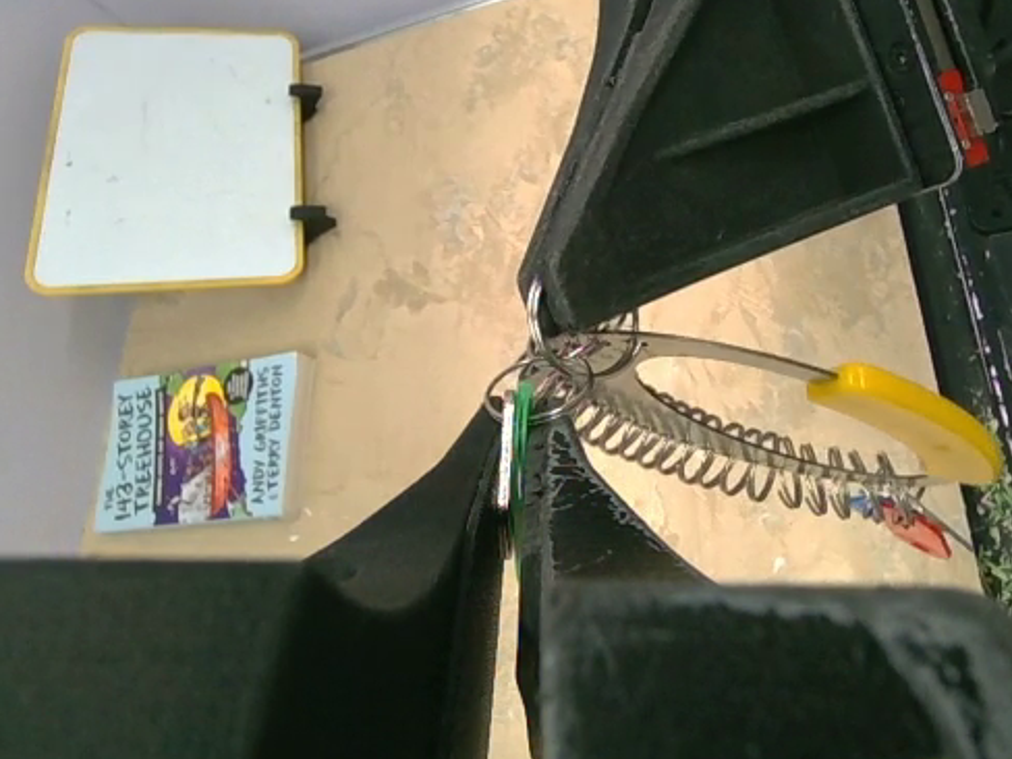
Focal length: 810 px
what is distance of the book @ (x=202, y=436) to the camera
26.1 in
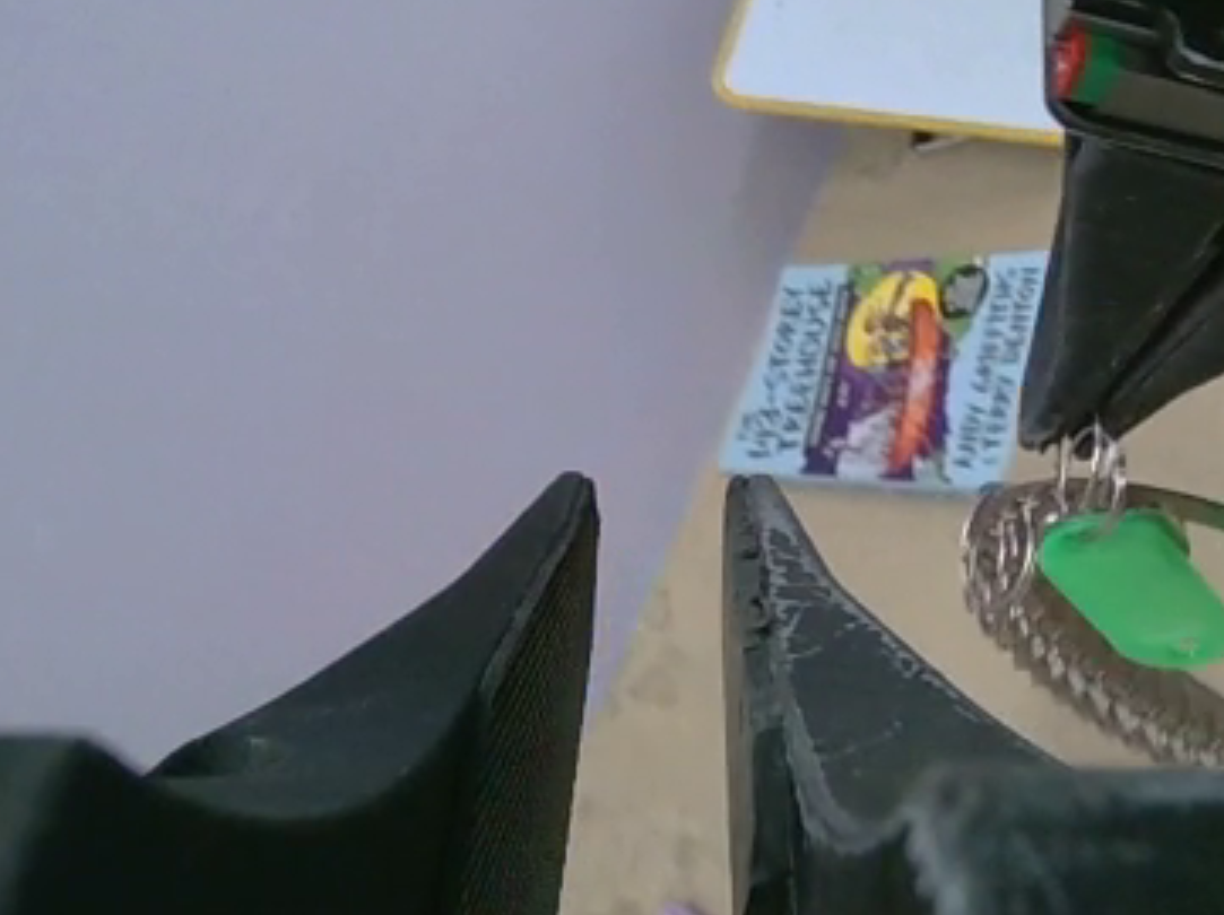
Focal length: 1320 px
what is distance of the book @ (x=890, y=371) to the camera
27.3 in
